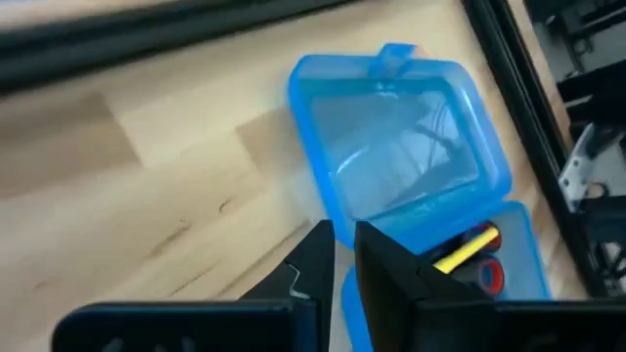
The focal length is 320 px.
Question: Tell me the distance from the viewpoint to point (319, 179). Spell it out.
Answer: Twenty-two centimetres.

Question: Which is the more distant of point (577, 285) and point (290, 218)?
Answer: Point (577, 285).

Question: What's the distance from my viewpoint to point (249, 208)? Spell it out.
Answer: Twenty centimetres.

Question: Which has the larger distance to the camera, point (537, 87) or point (90, 333)?
Answer: Point (537, 87).

Question: What's the depth to point (291, 271)? Spell it out.
Answer: Seven centimetres.

Question: In the actual world, point (537, 87) is how far from point (249, 208)? Spell it out.
Answer: Thirty-eight centimetres.

